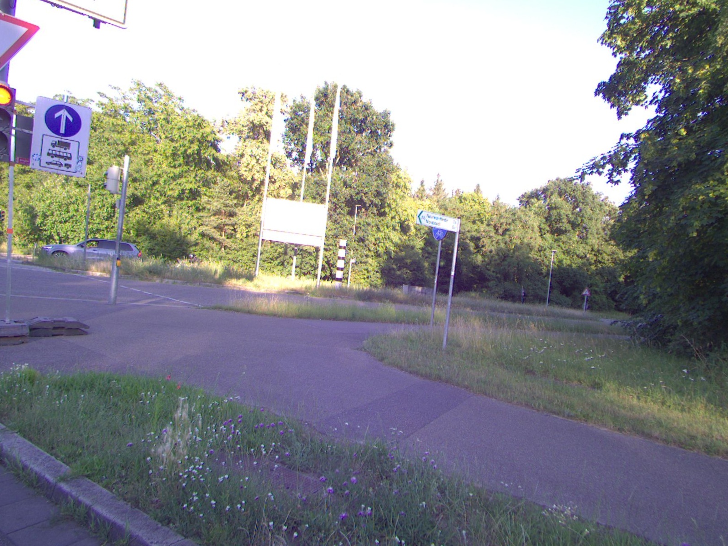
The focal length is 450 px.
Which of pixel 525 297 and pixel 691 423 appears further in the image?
pixel 525 297

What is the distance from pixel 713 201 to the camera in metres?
7.22

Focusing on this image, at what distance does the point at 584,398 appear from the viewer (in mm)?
6088

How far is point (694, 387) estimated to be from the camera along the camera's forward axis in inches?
292

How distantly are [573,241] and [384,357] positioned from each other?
72.7 m

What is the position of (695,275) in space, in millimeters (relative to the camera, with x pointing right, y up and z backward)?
(6946, -44, -9228)

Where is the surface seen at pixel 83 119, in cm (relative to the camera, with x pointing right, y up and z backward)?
(-371, 195, -610)

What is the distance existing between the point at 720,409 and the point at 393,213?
49383 mm

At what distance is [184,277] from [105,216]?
79.3 feet

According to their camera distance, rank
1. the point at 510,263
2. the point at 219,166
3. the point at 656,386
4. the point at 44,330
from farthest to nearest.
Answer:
the point at 510,263 → the point at 219,166 → the point at 656,386 → the point at 44,330

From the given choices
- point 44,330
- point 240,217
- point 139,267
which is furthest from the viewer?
point 240,217

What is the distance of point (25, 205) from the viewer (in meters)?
41.5

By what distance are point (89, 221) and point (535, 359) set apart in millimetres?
40863

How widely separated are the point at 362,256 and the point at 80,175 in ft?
143

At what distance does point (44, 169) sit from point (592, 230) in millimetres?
76912

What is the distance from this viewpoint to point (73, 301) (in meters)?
11.2

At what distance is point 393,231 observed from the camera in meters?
54.3

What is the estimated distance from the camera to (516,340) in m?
10.8

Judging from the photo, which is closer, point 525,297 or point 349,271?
point 349,271

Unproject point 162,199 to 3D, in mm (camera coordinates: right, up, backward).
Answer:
(-21106, 7425, -47933)

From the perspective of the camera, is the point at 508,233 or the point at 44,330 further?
the point at 508,233

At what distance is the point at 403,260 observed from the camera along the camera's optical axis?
5332 cm

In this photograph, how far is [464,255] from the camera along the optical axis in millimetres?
72298
